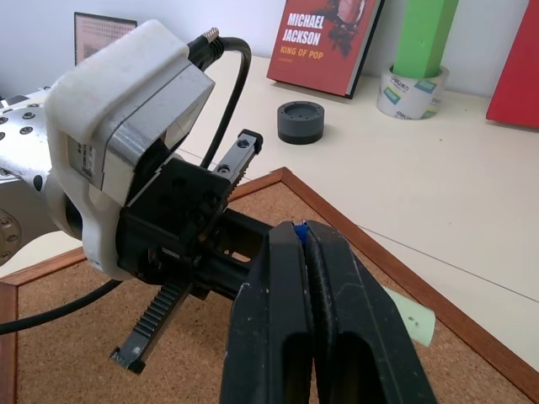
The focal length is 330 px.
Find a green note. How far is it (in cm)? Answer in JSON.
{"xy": [427, 23], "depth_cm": 42.0}
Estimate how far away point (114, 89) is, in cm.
9.1
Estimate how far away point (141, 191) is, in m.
0.14
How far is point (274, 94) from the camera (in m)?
0.58
